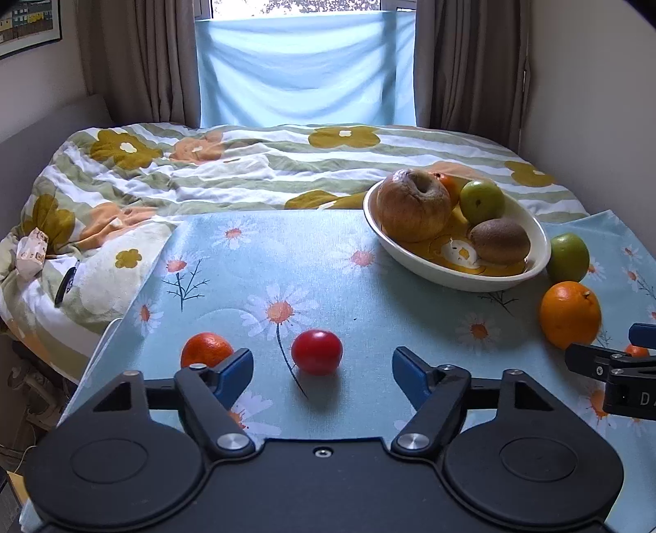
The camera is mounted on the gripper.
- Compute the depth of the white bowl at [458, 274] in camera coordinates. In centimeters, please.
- 21.5 centimeters
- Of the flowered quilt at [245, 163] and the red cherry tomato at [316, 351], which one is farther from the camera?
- the flowered quilt
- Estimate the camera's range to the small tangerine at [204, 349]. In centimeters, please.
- 18.4 centimeters
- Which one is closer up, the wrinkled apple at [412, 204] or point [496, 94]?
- the wrinkled apple at [412, 204]
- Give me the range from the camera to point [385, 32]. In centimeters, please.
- 110.1 centimeters
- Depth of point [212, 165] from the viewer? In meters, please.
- 0.922 meters
